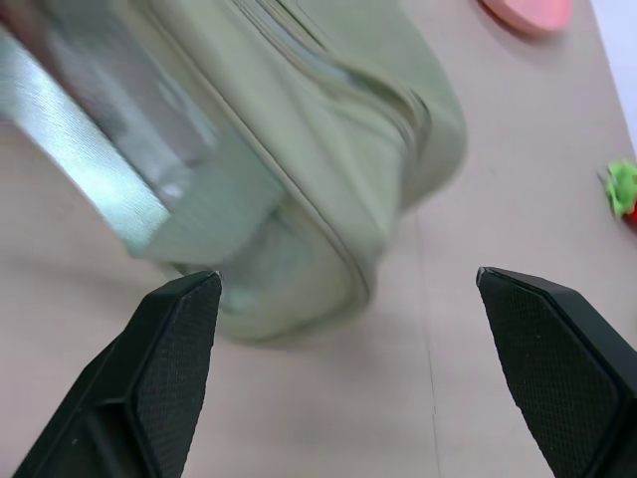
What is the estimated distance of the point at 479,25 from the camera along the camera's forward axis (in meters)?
0.45

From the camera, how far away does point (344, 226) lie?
0.12 metres

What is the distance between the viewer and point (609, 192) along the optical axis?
1.520 ft

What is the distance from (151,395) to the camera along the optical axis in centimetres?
6.2

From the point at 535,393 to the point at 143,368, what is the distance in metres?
0.07

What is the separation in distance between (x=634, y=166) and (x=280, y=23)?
1.736 ft

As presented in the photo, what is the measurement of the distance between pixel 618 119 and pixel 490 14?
0.24 m

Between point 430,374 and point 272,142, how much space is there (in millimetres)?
224

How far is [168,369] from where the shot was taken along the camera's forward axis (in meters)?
0.07

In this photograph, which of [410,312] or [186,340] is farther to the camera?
[410,312]

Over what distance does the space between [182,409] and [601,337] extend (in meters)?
0.07

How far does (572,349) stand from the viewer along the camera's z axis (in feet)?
0.22

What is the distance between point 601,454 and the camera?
61 mm

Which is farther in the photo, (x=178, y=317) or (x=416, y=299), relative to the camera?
(x=416, y=299)

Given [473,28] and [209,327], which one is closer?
[209,327]

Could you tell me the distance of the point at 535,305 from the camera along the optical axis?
3.06 inches

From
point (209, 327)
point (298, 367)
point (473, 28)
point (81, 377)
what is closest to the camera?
point (81, 377)

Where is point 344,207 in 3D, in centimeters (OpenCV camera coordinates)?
(0.9, -0.9, 11.6)

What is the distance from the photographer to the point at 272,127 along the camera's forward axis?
0.383 ft

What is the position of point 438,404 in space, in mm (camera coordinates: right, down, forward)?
(87, 116, 272)

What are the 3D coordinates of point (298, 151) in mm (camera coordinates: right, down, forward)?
(-5, -26, 117)

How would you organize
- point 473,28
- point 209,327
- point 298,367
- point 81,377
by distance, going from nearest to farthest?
1. point 81,377
2. point 209,327
3. point 298,367
4. point 473,28

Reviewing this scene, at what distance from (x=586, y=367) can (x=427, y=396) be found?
228mm
